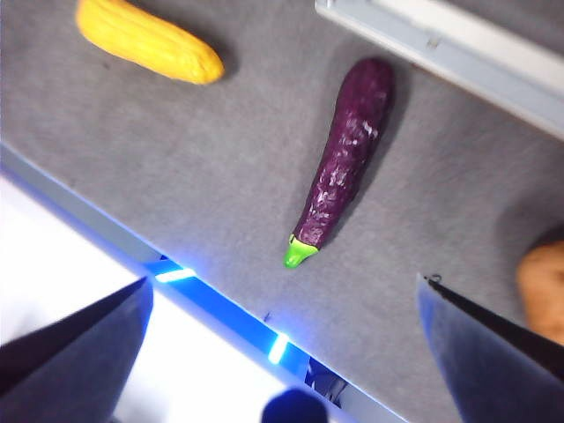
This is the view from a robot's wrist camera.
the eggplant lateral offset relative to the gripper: Right 4.0 cm
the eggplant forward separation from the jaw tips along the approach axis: 16.0 cm
